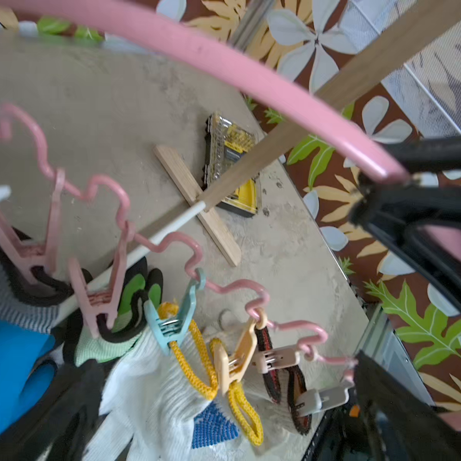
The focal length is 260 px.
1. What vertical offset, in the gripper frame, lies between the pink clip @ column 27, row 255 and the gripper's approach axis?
Up 0.6 cm.
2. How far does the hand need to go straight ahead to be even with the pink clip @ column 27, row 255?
6.5 cm.
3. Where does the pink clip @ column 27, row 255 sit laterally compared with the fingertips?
Left 11.9 cm.
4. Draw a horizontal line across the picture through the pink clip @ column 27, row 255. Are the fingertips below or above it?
Below.
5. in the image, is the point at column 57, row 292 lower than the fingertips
No.
